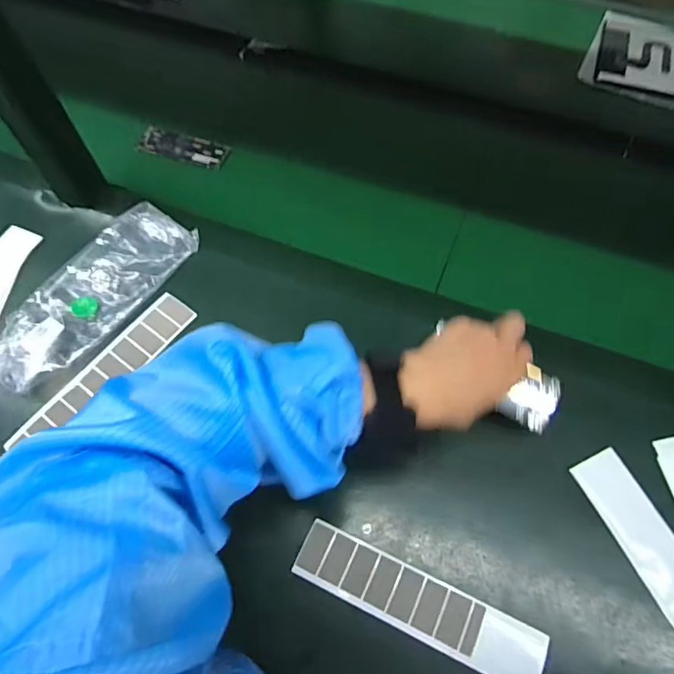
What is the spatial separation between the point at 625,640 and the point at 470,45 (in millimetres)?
1090

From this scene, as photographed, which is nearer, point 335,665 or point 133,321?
point 335,665

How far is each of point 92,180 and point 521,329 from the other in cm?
51.8

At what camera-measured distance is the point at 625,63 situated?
0.715 metres

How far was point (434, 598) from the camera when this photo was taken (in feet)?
1.294

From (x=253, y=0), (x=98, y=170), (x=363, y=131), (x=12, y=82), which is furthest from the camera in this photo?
(x=253, y=0)

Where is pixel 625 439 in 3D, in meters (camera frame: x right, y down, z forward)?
(0.287, 0.102, 0.457)

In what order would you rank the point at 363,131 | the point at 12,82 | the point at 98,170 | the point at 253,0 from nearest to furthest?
the point at 12,82 → the point at 98,170 → the point at 363,131 → the point at 253,0

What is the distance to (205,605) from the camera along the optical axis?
24.8cm

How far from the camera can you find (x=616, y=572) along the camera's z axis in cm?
39.2

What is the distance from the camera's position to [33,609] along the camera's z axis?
0.655 ft

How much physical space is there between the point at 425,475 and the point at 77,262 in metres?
0.447

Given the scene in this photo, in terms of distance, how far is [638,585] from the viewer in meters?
0.388

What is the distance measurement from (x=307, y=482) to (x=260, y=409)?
0.056 metres

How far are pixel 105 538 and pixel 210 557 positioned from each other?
7.1 cm

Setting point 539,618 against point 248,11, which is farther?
point 248,11

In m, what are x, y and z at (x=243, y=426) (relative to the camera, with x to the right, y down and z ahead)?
(-0.056, 0.054, 0.288)

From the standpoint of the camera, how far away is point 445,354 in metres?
0.330

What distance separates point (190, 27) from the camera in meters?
1.141

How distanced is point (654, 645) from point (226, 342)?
41.7cm

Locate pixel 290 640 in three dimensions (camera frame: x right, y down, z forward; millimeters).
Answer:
(-40, 266, 408)

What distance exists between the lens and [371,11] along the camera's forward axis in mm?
1057

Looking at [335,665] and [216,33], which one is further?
[216,33]
